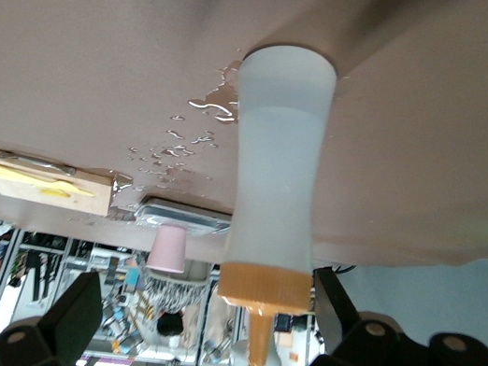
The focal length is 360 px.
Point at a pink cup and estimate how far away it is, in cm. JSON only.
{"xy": [167, 254], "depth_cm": 69.2}
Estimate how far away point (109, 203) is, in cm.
80.1
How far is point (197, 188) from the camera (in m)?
0.600
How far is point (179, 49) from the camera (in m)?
0.259
